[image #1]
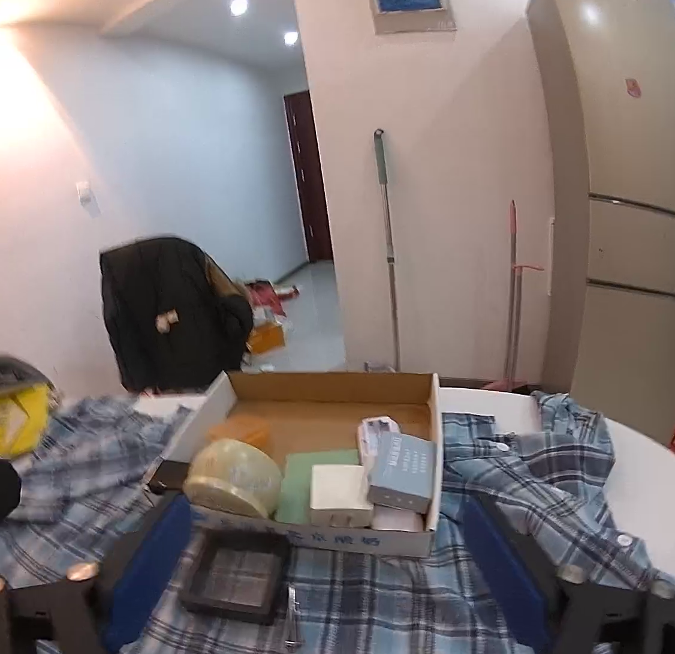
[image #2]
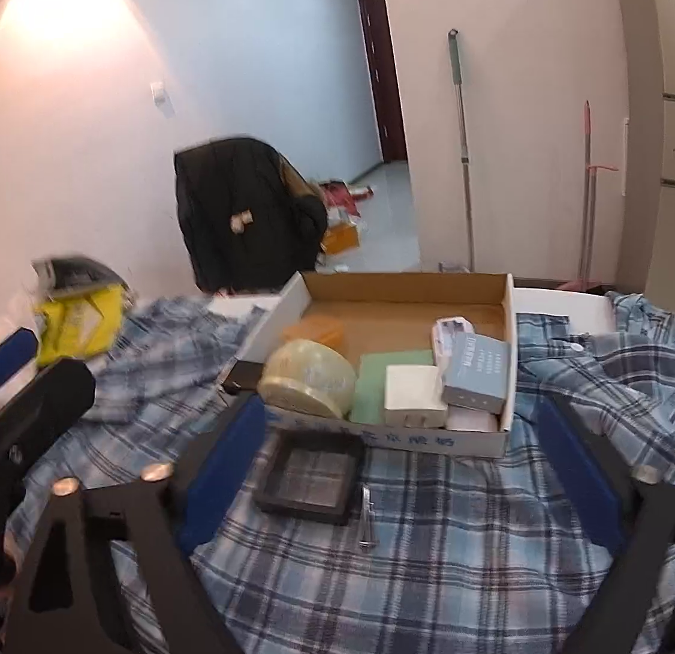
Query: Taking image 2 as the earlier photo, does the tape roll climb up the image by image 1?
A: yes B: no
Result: B
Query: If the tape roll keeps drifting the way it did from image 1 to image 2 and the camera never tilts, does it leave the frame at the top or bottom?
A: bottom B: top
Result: B
